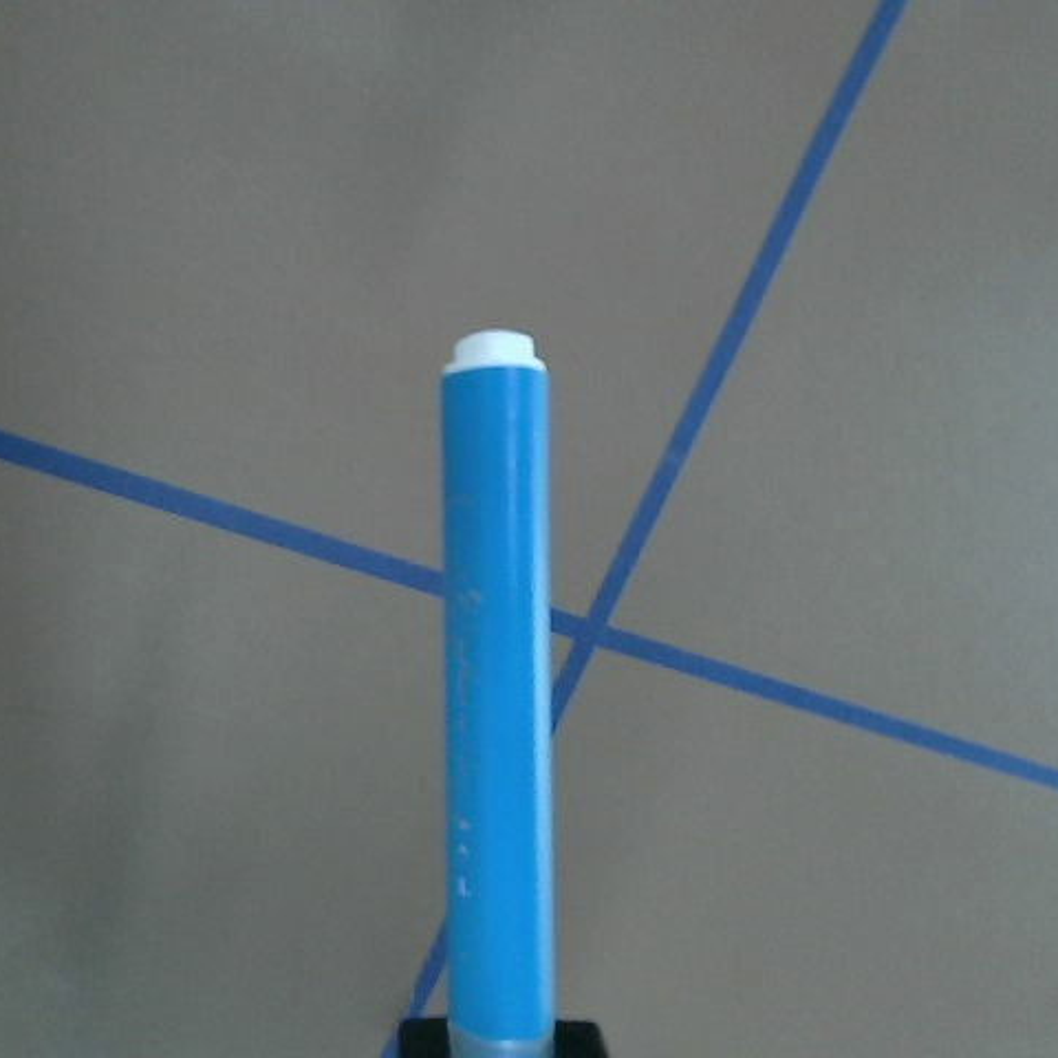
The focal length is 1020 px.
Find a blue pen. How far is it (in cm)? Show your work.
Position in the image: (494, 380)
Edges: (447, 694), (548, 694)
Apparent span = 548 − 447 = 101 px
Physical span ≈ 1.4 cm
Depth = focal length × physical span / apparent span = 1020 × 1.4 / 101 = 14.1 cm
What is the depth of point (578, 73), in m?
0.350
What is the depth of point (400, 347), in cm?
37.0
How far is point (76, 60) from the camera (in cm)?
31.2
